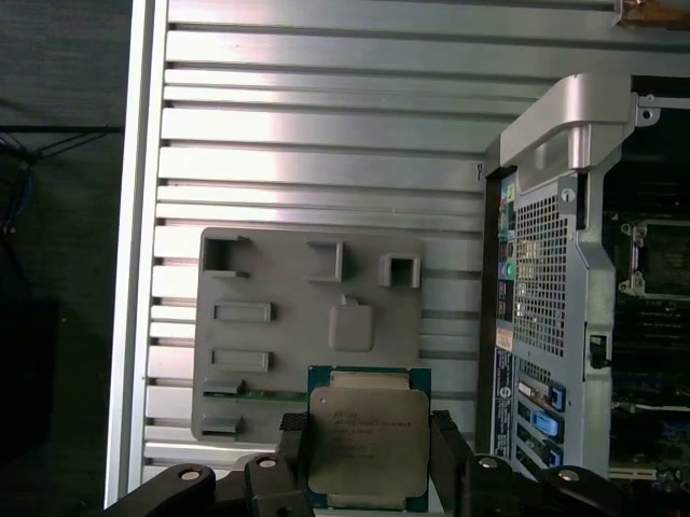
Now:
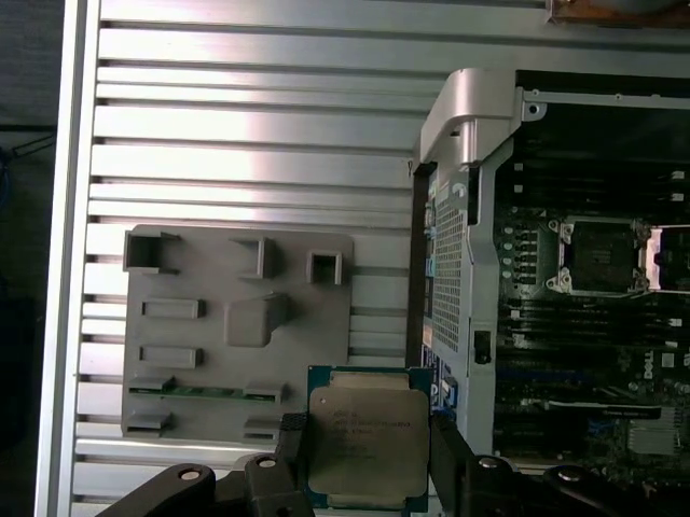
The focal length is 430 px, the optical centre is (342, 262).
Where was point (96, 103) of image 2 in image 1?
[163, 106]
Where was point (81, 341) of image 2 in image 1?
[149, 345]
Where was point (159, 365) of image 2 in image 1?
[229, 369]
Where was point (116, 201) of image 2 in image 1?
[184, 204]
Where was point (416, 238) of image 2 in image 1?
[489, 241]
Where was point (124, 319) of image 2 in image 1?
[193, 322]
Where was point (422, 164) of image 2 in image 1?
[500, 167]
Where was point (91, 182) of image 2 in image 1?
[158, 184]
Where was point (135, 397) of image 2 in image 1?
[209, 401]
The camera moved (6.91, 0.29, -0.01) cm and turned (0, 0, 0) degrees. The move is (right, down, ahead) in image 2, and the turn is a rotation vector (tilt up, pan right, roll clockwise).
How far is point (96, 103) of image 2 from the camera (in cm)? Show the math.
Match in image 1: (163, 106)
Lens distortion: small
With the camera's turn undone = (163, 106) rotated by (0, 0, 0) degrees = (163, 106)
Disparity in x = 163 - 96 = 67 px
Pixels from centre = 163 - 342 = -179 px
Depth = (focal length * move right - pixels from centre * move ahead) / disparity = (430 * 6.91 - (-179) * (-0.01)) / 67 = (2971.3 - 1.79) / 67 = 2969.51 / 67 = 44.3 cm
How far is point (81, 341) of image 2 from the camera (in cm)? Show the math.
Match in image 1: (149, 345)
Lens distortion: small
With the camera's turn undone = (149, 345) rotated by (0, 0, 0) degrees = (149, 345)
Disparity in x = 149 - 81 = 68 px
Pixels from centre = 149 - 342 = -193 px
Depth = (focal length * move right - pixels from centre * move ahead) / disparity = (430 * 6.91 - (-193) * (-0.01)) / 68 = (2971.3 - 1.93) / 68 = 2969.37 / 68 = 43.7 cm
